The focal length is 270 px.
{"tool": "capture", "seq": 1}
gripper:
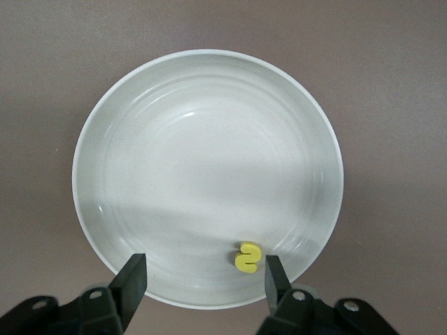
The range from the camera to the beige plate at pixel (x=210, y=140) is 21.0 centimeters.
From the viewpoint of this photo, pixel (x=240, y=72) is 18.8 centimeters away.
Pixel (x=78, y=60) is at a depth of 20.0 centimeters.
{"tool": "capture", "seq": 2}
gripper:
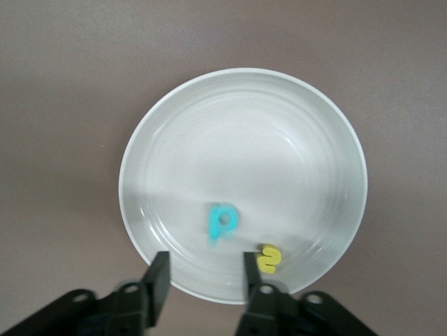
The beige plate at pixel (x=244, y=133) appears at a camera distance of 22.3 centimeters.
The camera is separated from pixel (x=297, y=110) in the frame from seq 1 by 19.4 centimeters.
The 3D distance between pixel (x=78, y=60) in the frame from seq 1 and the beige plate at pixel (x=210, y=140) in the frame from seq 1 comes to 11.5 centimeters.
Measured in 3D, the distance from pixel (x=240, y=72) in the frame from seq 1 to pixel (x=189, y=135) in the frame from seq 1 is 6.0 centimeters.
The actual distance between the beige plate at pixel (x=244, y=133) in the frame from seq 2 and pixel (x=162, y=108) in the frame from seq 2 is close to 6.8 centimeters.
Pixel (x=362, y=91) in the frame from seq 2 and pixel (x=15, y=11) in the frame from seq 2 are 27.8 centimeters apart.
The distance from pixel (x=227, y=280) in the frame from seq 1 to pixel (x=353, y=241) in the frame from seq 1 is 11.5 centimeters.
